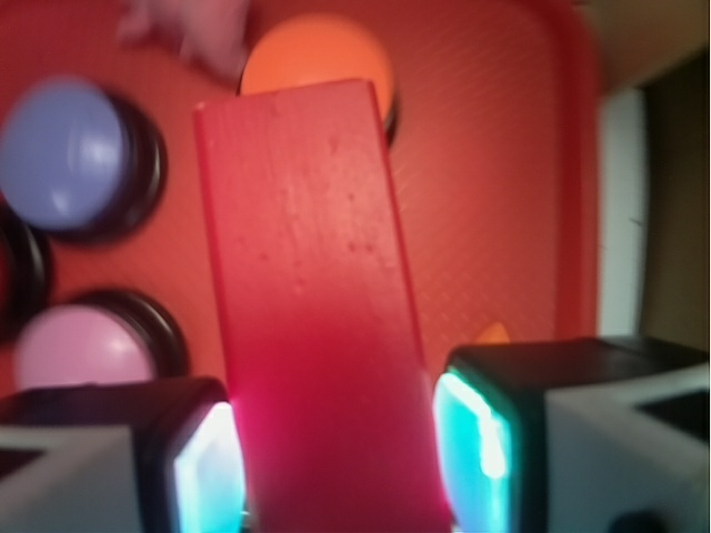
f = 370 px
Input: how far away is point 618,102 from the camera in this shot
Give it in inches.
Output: 8.2 inches
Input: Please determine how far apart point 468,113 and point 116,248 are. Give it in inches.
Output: 8.2 inches
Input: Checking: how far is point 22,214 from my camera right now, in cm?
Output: 16.4 centimeters
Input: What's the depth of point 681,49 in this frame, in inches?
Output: 6.2 inches
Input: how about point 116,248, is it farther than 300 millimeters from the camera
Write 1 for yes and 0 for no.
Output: 0
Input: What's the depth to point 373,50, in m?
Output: 0.163 meters
